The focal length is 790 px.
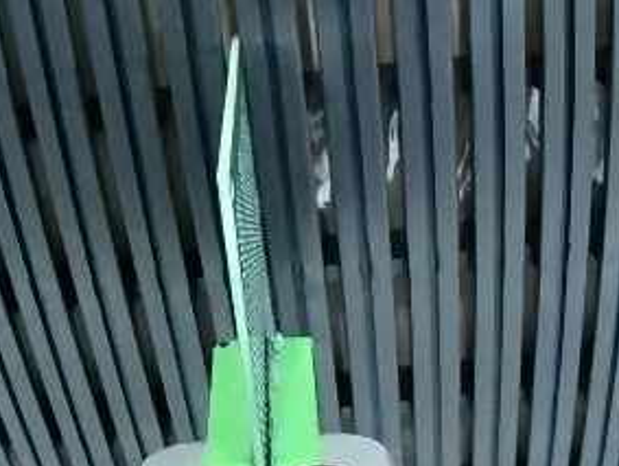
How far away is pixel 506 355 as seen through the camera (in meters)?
0.19

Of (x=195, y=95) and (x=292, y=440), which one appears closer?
(x=292, y=440)

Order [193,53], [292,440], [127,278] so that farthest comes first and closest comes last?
[127,278] → [193,53] → [292,440]

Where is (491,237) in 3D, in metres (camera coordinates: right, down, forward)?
(0.041, 0.001, 0.178)

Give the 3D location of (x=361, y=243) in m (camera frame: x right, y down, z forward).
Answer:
(0.012, 0.003, 0.180)

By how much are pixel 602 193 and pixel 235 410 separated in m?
0.10

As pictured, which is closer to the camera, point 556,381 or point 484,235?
point 484,235

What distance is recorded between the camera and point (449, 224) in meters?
0.18

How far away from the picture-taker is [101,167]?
0.569 ft

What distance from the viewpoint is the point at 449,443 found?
206 millimetres

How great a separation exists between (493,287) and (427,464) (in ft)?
0.19

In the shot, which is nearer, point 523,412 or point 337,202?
point 337,202

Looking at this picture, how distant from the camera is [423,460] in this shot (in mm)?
209

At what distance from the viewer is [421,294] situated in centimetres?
18.5

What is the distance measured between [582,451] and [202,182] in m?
0.13

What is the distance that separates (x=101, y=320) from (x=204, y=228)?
0.120ft

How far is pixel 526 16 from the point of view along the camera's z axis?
159 mm

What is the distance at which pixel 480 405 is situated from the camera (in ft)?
0.66

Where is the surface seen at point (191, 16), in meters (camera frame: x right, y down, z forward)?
(-0.024, -0.044, 0.157)

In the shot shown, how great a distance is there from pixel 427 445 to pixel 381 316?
45mm

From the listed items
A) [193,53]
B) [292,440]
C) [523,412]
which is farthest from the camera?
[523,412]

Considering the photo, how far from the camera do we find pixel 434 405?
20.3 cm

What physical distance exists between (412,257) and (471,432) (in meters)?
0.06
